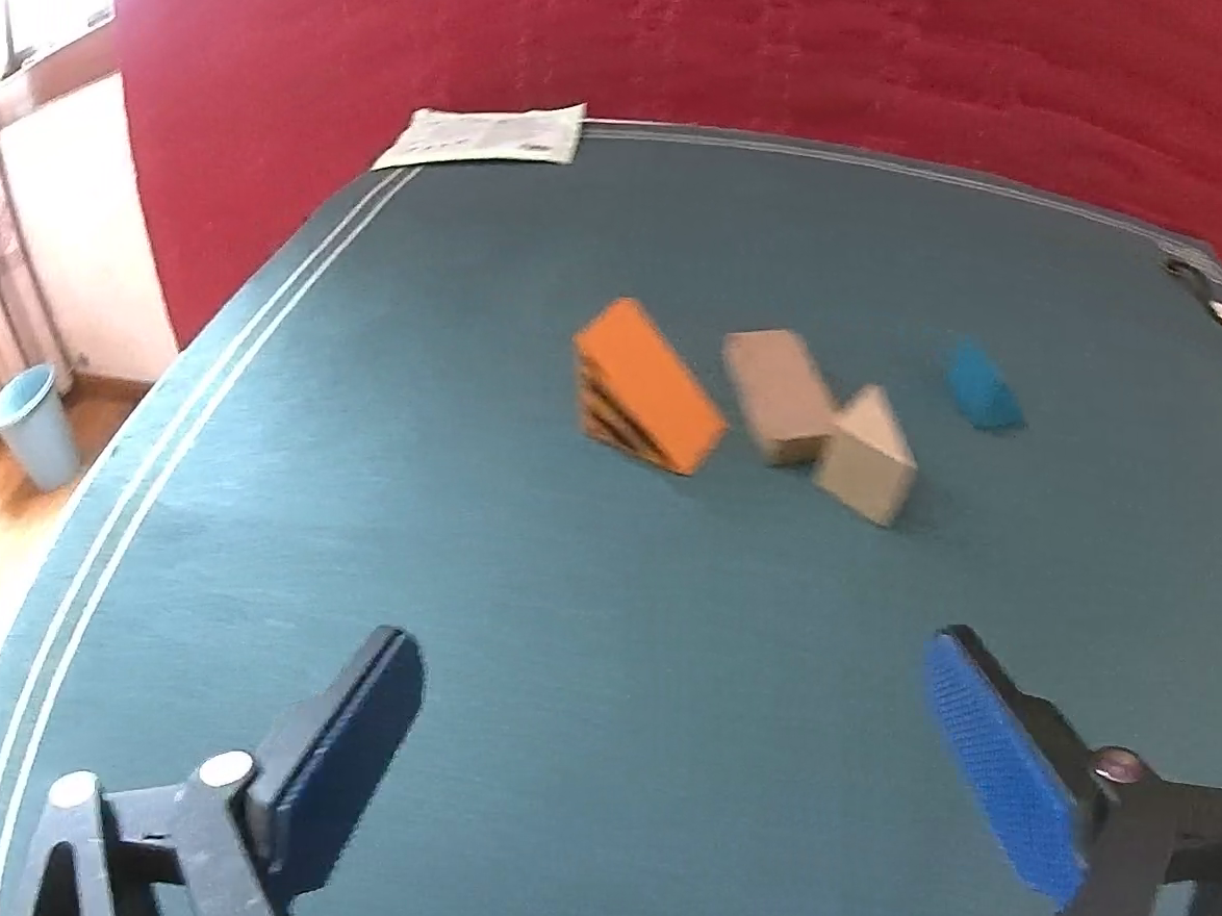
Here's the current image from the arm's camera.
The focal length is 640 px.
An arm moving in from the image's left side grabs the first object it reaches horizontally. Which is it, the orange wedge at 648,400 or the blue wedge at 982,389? the orange wedge
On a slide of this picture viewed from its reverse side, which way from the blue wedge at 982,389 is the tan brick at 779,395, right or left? right
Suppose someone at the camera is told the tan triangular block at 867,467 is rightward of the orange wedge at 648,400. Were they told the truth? yes
